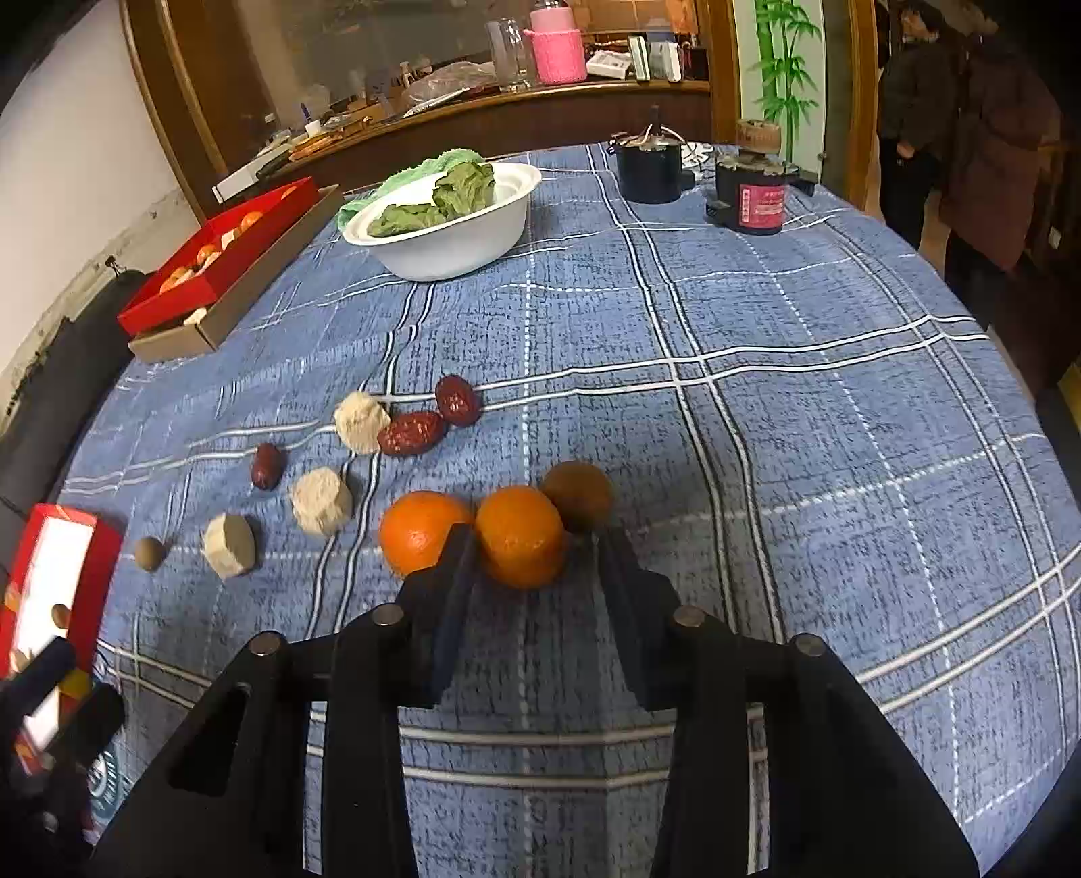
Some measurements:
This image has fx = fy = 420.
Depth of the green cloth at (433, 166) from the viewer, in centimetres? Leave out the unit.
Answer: 41.2
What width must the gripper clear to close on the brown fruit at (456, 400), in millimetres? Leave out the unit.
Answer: 19
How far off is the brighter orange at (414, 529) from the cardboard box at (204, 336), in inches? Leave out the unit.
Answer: 14.0
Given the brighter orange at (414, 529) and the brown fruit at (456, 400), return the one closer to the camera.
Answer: brighter orange
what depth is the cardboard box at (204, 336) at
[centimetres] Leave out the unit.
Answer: 30.0
